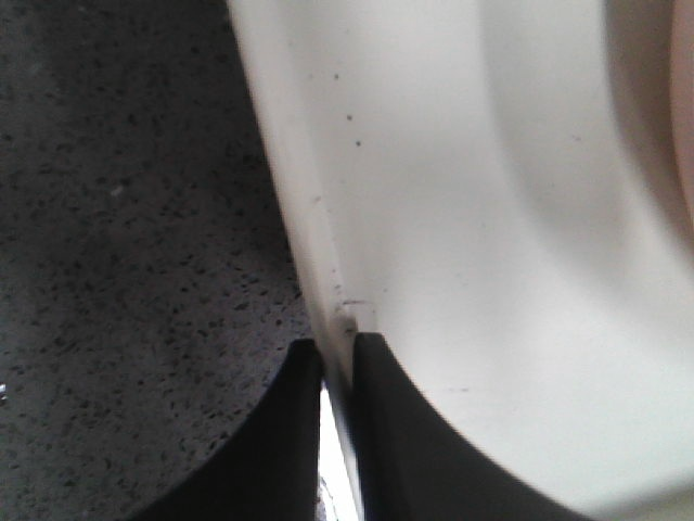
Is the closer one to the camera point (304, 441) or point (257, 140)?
point (304, 441)

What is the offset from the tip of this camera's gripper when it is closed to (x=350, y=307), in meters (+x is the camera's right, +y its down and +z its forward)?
(0.005, -0.011, 0.022)

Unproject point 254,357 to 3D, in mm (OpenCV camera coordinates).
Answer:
(-23, 35, 156)

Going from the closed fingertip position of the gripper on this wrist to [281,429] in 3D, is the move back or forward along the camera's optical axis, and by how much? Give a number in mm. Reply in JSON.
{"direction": "back", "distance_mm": 41}

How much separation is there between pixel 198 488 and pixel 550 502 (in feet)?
0.135

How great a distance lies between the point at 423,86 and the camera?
0.136 metres

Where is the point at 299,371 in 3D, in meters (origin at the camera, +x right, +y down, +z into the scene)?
(-0.006, 0.024, 0.096)

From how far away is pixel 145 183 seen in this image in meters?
0.148

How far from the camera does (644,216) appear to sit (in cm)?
14.7

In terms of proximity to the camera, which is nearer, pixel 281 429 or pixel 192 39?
pixel 281 429

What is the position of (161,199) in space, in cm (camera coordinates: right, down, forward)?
(-4.7, -1.0, 14.9)

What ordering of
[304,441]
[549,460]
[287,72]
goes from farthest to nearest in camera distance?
[549,460] → [287,72] → [304,441]

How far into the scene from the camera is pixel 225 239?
5.94 inches

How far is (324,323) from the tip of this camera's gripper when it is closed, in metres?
0.024

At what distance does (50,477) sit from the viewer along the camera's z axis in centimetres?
15.5

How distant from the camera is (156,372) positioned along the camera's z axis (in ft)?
0.507

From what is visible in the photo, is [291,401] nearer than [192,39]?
Yes

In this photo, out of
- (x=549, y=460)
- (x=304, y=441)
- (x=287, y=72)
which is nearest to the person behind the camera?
(x=304, y=441)

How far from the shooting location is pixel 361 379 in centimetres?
9.7

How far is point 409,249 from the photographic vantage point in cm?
14.1

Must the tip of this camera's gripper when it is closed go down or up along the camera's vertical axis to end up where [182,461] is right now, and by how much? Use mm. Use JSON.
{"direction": "down", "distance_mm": 36}

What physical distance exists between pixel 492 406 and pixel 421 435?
83 millimetres

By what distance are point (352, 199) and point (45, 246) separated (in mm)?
85

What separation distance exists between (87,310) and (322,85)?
90 millimetres

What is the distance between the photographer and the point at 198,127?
0.483ft

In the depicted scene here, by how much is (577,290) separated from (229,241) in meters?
0.098

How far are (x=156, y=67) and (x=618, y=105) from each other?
12.3 cm
